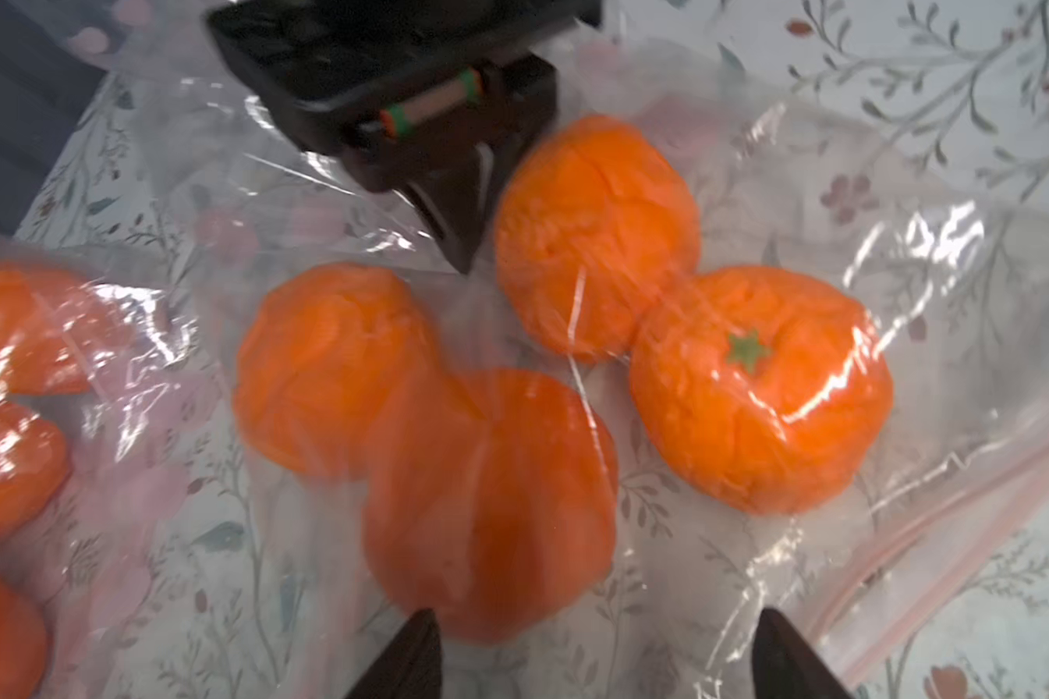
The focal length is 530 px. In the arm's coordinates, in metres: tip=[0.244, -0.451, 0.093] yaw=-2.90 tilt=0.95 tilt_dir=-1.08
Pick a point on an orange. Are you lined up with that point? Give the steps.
Orange: pixel (760, 385)
Spot straight below the gripper: (674, 621)
Error right in the image ≈ 0.035 m
Error up in the image ≈ 0.049 m
Image right, in the arm's axes = (cos(yaw), sin(yaw)) = (cos(-2.90), sin(-2.90)) = (-0.971, -0.239)
Image up, in the arm's axes = (-sin(yaw), cos(yaw)) = (0.239, -0.971)
Move = error right * image right + error up * image up = 0.035 * (-0.971, -0.239) + 0.049 * (0.239, -0.971) = (-0.022, -0.056) m
New position = tip + move = (0.244, -0.451) + (-0.022, -0.056) = (0.222, -0.507) m
Length of the move = sqrt((-0.022)^2 + (-0.056)^2) = 0.060 m
Lined up (within 0.02 m)? 0.060 >= 0.02, so no
